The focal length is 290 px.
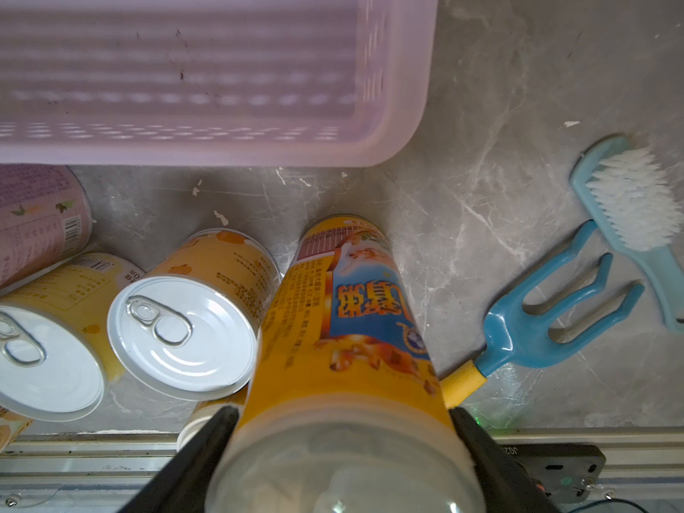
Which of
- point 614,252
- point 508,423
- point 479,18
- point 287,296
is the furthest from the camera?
point 508,423

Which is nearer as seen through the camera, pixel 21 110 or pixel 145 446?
pixel 21 110

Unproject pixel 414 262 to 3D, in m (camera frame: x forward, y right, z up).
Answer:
(0.200, 0.050, -0.004)

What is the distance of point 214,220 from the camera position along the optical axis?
187 millimetres

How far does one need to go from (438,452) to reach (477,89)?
0.167 metres

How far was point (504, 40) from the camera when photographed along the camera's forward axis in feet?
0.494

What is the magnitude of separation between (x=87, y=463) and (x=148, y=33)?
36.0 cm

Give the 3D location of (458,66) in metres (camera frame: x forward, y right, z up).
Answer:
(0.155, 0.062, 0.095)

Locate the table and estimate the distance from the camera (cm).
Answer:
(496, 112), 16.4 cm

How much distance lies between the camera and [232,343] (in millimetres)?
150

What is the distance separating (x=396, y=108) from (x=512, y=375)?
0.780 ft

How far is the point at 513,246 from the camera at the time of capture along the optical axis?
19.6cm

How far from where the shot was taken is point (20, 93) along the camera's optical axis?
15.7cm

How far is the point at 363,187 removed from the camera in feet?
0.591

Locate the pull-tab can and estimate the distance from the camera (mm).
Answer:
[184,332], 149 mm

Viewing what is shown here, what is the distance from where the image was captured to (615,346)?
0.752ft

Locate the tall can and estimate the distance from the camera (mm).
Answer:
(344, 311), 97 mm

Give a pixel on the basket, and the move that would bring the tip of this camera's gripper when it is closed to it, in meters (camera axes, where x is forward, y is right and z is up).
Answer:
(166, 146), offset (-0.001, -0.057, 0.085)

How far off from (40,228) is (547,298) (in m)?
0.312

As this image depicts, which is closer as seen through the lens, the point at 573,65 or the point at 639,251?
the point at 573,65

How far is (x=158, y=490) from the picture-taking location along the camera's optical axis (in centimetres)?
6.5
